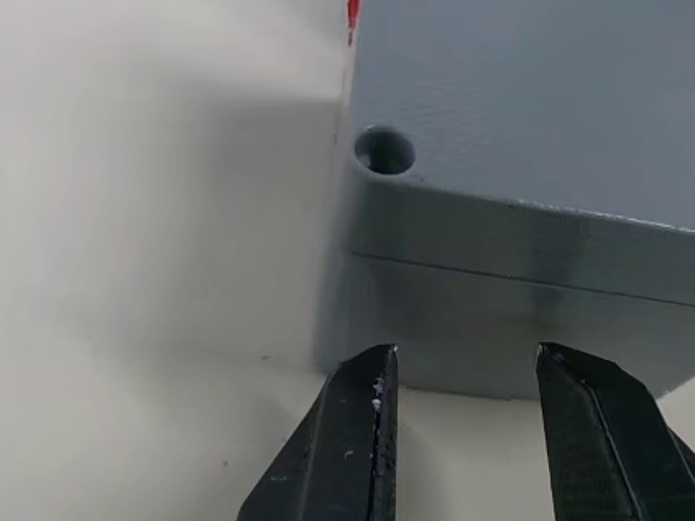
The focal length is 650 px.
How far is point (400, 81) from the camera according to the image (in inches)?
3.46

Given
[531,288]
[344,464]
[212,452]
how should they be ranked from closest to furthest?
[344,464] < [531,288] < [212,452]

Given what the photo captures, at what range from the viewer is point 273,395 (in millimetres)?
124

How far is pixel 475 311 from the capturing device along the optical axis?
0.319 ft

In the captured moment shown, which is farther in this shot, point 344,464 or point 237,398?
point 237,398

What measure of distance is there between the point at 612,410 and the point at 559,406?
0.58 inches

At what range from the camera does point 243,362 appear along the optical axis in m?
0.13

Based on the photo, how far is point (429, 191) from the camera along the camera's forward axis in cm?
7.7

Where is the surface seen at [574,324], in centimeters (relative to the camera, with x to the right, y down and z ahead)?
(3.5, 1.0, 9.7)

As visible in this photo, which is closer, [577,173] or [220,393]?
[577,173]

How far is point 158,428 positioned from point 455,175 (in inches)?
2.96

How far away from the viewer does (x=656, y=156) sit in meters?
0.09

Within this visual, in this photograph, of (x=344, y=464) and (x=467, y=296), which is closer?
(x=344, y=464)

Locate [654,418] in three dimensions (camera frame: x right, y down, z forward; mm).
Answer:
(35, 18, 70)

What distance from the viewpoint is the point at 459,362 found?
0.11m

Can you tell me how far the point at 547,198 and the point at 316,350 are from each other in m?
0.07

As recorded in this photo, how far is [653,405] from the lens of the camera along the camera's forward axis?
2.87 inches

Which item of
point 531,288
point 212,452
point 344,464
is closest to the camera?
point 344,464

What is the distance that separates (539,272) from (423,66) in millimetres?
33

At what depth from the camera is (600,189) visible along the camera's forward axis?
0.08 meters

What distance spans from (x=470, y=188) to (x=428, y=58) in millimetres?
24

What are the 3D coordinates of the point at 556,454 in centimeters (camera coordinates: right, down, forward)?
(3.0, 2.7, 8.7)
